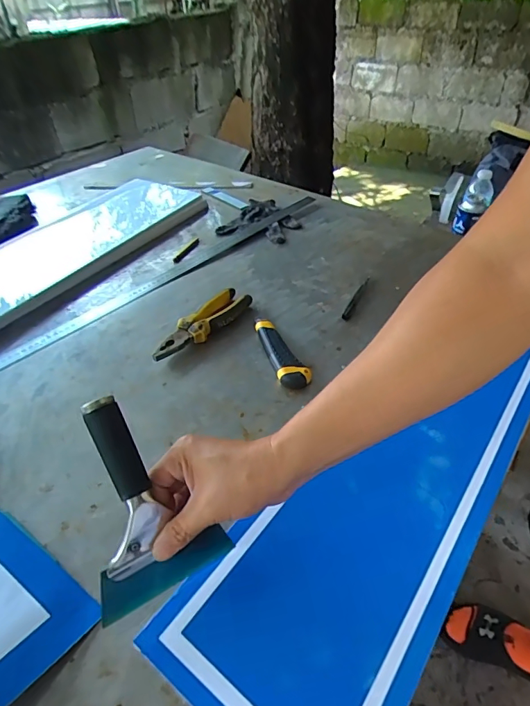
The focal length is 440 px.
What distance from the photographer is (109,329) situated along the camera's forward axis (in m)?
0.687

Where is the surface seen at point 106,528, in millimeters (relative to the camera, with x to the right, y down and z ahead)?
(-161, 178, 450)

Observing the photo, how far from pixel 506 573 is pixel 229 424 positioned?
39.86 inches

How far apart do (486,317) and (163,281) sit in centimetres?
58.1

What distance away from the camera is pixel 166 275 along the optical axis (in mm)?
804

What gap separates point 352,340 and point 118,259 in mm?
473

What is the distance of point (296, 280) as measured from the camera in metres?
0.787

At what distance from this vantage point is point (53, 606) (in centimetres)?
38.8

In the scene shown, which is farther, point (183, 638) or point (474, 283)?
point (183, 638)

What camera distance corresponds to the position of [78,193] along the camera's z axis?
3.567 feet

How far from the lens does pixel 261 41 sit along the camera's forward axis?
1633mm

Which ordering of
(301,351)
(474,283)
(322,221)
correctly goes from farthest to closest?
(322,221) → (301,351) → (474,283)

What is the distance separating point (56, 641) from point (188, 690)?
118 mm

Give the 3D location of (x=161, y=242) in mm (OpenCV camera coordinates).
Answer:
(-212, -227, 910)

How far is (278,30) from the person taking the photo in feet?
5.287

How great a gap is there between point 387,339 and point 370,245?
56.2 centimetres

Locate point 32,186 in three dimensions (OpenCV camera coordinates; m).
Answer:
(-0.571, -0.409, 1.090)

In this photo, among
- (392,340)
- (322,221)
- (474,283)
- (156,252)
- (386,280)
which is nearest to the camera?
(474,283)

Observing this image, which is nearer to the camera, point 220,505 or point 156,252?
point 220,505

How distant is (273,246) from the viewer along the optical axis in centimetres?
87.9

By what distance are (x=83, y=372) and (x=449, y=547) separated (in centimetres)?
49.9

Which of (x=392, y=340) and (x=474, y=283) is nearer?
(x=474, y=283)

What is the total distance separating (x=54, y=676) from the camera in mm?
357
